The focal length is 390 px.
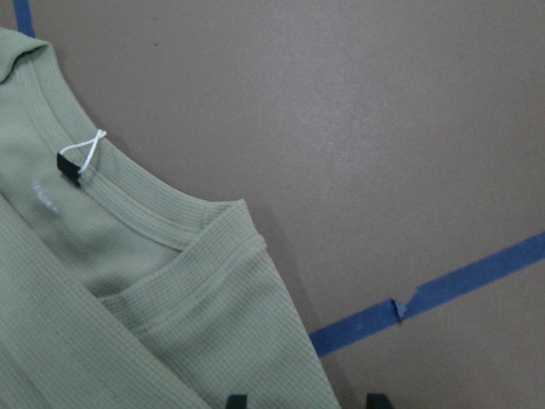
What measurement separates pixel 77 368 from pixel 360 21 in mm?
218

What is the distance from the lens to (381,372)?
149 mm

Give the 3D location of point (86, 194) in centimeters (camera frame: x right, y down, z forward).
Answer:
(-9.4, -0.4, 19.7)

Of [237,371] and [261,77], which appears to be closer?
[237,371]

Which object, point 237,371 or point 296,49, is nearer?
point 237,371

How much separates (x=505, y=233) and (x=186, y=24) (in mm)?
202

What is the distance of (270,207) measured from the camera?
183mm

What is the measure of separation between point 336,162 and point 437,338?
87mm

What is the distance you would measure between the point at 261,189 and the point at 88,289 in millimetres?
90

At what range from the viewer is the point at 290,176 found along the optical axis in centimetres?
18.7

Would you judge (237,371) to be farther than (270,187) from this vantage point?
No

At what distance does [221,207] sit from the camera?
18.5 cm

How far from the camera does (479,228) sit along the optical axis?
6.50 inches

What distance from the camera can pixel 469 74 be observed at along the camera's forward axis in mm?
197

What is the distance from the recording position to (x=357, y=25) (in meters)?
0.217

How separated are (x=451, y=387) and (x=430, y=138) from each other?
107 millimetres

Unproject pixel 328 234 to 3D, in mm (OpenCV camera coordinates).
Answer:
(24, 14, 174)

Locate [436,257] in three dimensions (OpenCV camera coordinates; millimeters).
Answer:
(67, 23, 163)

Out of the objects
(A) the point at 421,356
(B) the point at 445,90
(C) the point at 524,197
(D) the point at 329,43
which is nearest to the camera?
(A) the point at 421,356

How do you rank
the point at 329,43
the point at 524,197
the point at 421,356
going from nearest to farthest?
the point at 421,356, the point at 524,197, the point at 329,43

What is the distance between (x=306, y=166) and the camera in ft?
0.618

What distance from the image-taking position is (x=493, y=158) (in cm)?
17.8

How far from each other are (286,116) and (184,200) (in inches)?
2.62
